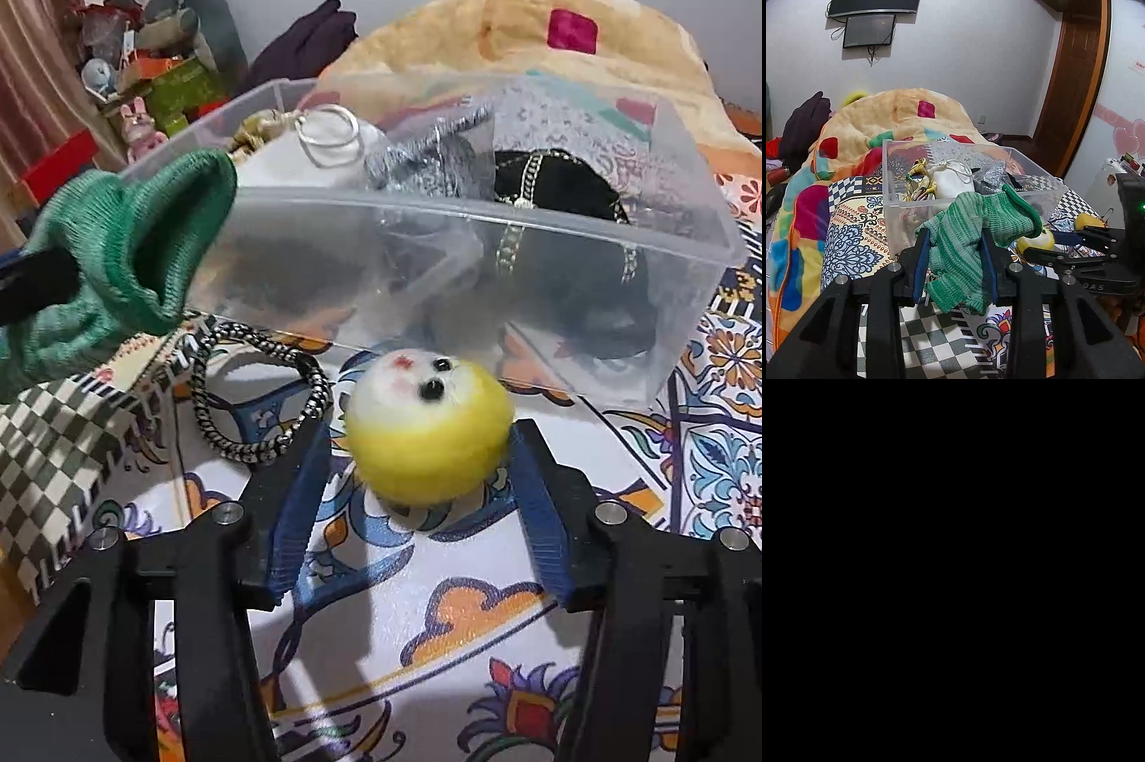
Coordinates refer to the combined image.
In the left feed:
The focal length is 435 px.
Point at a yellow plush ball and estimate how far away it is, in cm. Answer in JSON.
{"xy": [428, 428], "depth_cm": 10.6}
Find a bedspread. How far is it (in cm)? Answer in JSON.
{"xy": [469, 625], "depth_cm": 9.9}
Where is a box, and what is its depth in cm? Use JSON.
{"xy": [694, 260], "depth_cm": 9.1}
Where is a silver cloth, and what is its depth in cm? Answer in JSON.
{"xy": [428, 155], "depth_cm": 14.4}
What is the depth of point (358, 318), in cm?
16.0
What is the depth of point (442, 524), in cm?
12.3
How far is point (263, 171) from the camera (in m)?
0.169
